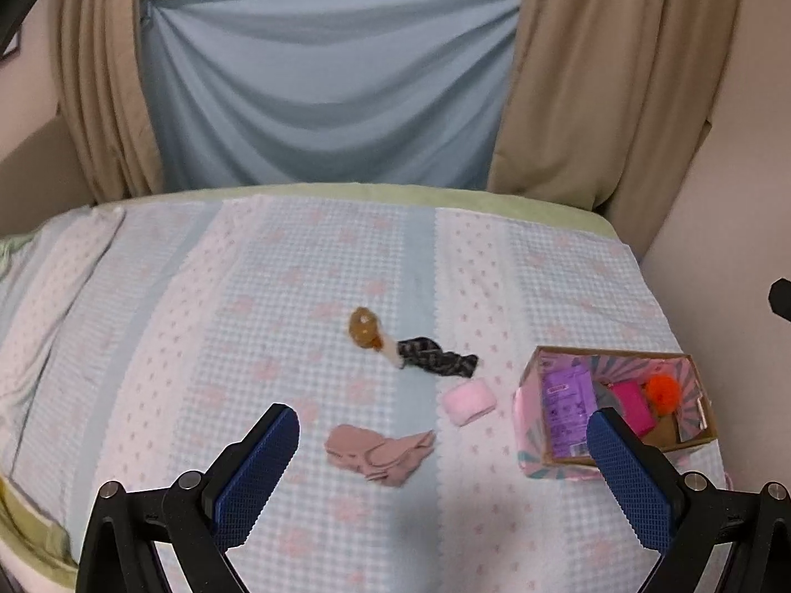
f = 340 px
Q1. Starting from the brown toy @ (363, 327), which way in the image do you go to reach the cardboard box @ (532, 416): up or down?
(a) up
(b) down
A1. (b)

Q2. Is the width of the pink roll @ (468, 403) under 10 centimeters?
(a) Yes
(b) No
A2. (a)

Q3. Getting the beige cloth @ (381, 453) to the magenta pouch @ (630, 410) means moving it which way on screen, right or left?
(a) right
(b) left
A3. (a)

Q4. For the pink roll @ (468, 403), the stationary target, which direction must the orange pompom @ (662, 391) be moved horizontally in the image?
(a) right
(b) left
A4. (b)

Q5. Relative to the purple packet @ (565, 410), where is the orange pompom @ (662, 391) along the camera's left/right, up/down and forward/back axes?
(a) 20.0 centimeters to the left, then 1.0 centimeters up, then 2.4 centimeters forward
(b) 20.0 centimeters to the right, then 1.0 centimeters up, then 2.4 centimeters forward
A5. (b)

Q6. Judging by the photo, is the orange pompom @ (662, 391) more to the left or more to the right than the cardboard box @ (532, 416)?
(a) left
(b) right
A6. (b)

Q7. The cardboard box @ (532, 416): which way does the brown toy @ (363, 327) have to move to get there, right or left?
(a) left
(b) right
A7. (b)

